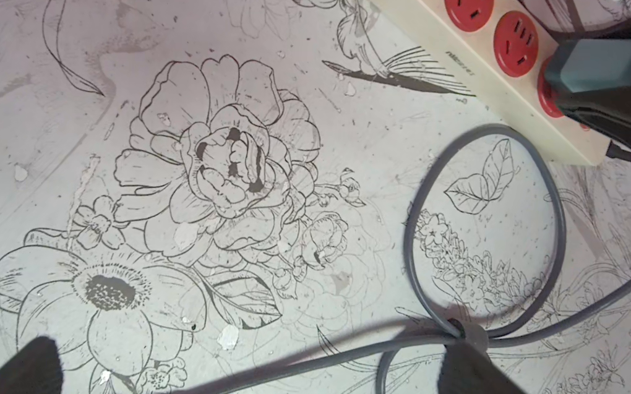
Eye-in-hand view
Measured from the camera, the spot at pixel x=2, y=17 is 15 cm away.
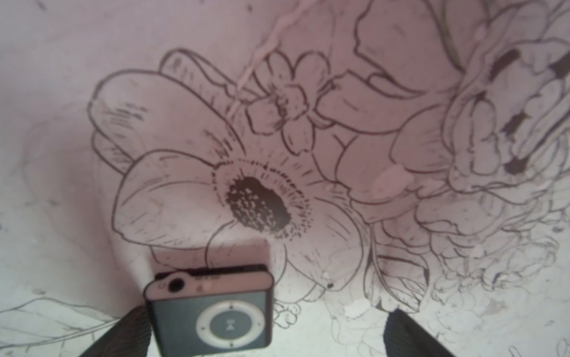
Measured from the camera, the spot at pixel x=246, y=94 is 6 cm away.
